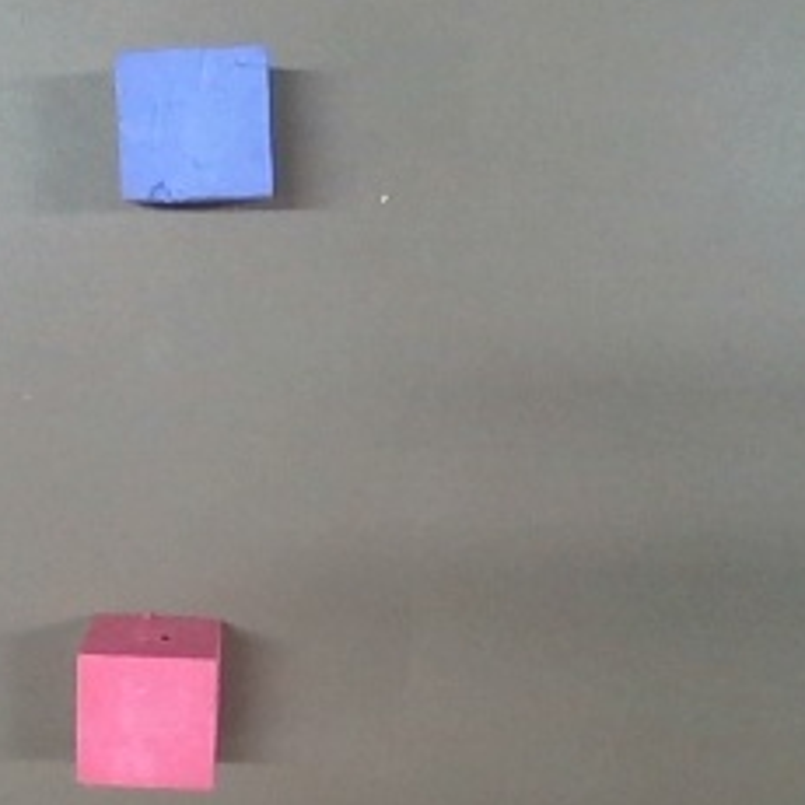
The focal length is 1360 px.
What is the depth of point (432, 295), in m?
0.612
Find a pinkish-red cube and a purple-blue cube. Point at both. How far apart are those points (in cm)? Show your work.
Pinkish-red cube: pixel (145, 663), depth ≈ 57.9 cm
Purple-blue cube: pixel (190, 103), depth ≈ 54.3 cm
Difference in the image plane ≈ 23.1 cm
Depth difference = 57.9 − 54.3 = 3.6 cm
Total distance = √(difference in the image plane² + depth difference²) = √(23.1² + 3.6²) = 23.4 cm
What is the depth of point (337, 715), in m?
0.643
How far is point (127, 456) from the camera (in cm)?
62.5
